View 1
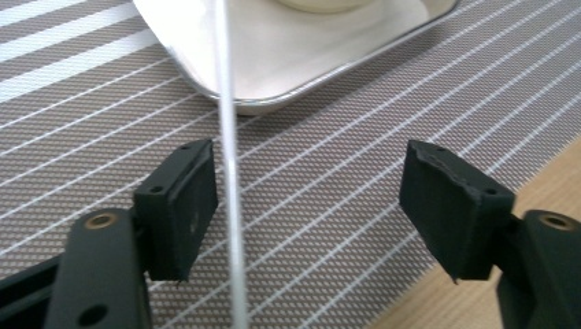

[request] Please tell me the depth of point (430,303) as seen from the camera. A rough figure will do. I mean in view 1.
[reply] 0.11 m
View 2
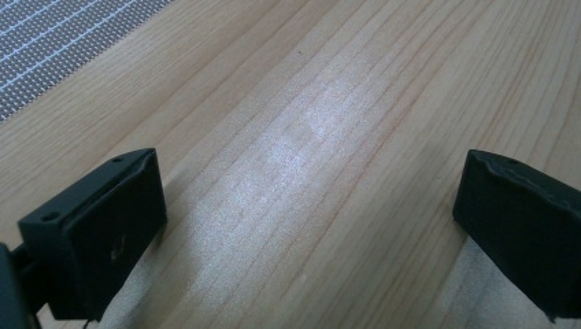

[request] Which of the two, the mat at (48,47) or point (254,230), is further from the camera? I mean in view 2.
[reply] the mat at (48,47)
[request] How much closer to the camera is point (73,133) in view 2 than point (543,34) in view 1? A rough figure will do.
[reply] 0.06 m
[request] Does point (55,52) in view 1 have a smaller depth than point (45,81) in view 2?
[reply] no
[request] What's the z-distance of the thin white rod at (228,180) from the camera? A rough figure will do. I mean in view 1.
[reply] 0.12 m
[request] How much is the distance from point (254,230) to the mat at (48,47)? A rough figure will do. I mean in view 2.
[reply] 0.12 m
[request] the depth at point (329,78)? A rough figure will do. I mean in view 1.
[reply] 0.12 m
